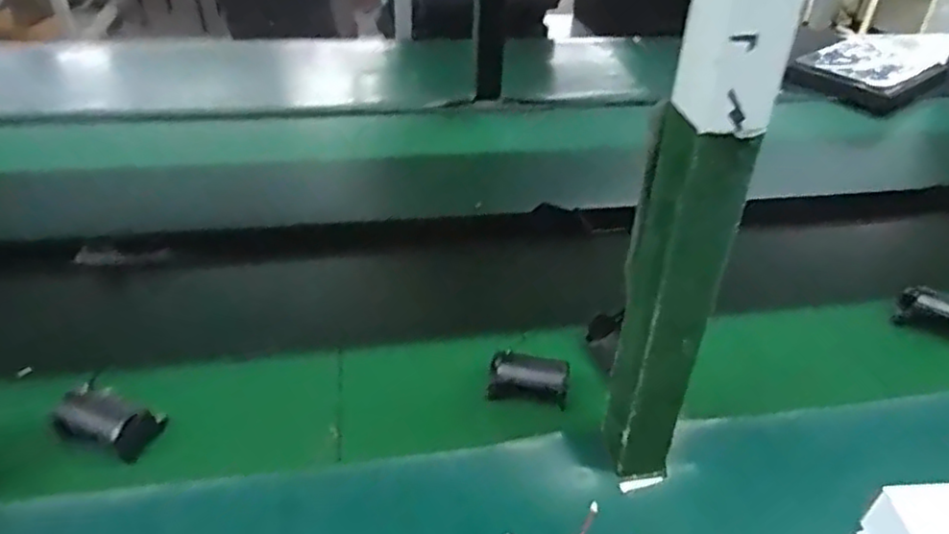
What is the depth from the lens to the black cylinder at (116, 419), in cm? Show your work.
Edge pixels: (64, 394), (153, 441)
Real span across the view ~ 8.0 cm
Apparent span = sqrt((153 - 64)**2 + (441 - 394)**2) = 101 px
Focal length ~ 680 px
Depth = focal length * real span / apparent span = 680 * 8.0 / 101 = 53.9 cm
